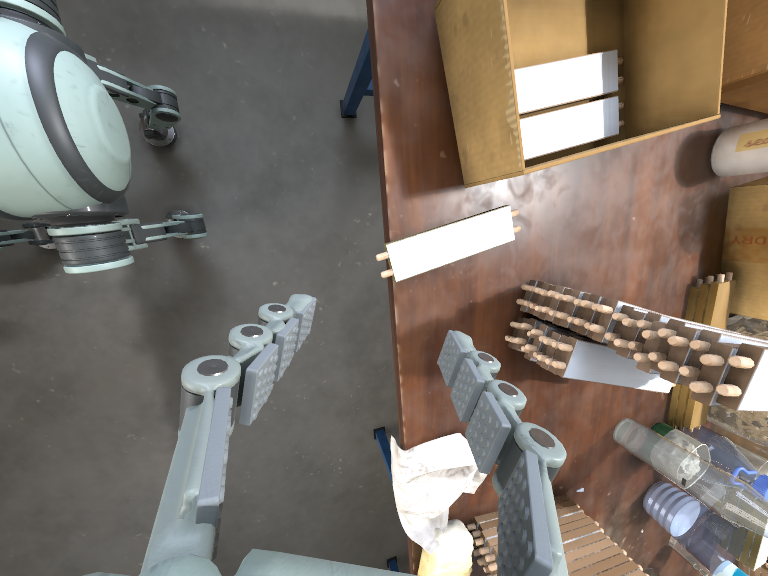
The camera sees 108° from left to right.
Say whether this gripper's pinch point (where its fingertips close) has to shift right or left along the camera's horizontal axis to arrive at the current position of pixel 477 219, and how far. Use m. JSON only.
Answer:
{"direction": "right", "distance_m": 0.121}

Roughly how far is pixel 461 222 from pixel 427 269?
7.2 centimetres

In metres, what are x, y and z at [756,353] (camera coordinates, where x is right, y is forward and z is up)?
(0.262, 0.197, -0.046)

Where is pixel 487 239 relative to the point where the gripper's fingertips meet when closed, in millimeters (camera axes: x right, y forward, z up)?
(138, 218, 92)

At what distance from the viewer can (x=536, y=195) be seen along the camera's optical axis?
0.39m

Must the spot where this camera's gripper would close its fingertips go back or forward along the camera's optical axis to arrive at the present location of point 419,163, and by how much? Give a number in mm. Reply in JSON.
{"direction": "forward", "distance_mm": 184}

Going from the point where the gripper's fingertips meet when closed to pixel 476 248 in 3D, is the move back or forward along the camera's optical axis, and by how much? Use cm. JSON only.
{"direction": "forward", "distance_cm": 21.7}

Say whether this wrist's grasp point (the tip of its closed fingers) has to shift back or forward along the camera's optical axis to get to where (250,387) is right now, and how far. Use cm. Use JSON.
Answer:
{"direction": "back", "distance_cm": 5.9}

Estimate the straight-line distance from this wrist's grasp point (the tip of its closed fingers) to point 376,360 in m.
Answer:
1.14

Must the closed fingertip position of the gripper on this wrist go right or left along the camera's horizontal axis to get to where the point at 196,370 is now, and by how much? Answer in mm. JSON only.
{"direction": "left", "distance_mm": 50}

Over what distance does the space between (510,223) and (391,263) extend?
17.1 cm

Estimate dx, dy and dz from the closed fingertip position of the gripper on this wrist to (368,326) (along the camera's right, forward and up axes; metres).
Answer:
(-0.064, 1.053, -0.136)

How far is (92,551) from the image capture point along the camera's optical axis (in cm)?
107.4

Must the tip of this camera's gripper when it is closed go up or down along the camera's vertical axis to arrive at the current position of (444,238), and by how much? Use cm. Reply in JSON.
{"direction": "up", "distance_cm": 9.1}

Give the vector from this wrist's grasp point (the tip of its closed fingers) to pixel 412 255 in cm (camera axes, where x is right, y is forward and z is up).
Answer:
(3.8, 19.4, 6.9)

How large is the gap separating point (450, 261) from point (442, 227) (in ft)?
0.15

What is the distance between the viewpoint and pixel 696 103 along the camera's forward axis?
0.33 meters

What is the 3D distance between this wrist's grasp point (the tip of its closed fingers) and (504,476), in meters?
0.08

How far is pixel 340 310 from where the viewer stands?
115.1 centimetres

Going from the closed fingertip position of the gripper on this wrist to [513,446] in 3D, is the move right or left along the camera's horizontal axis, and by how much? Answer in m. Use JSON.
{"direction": "right", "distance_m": 0.045}
